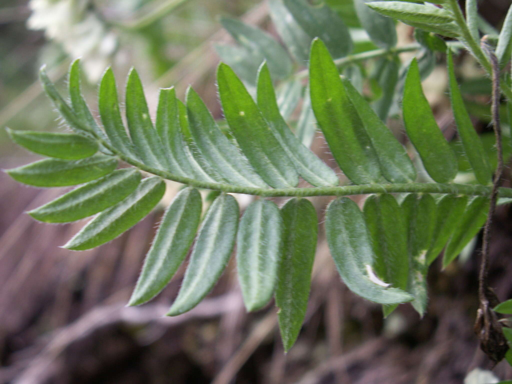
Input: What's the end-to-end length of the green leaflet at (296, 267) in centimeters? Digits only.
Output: 1.9
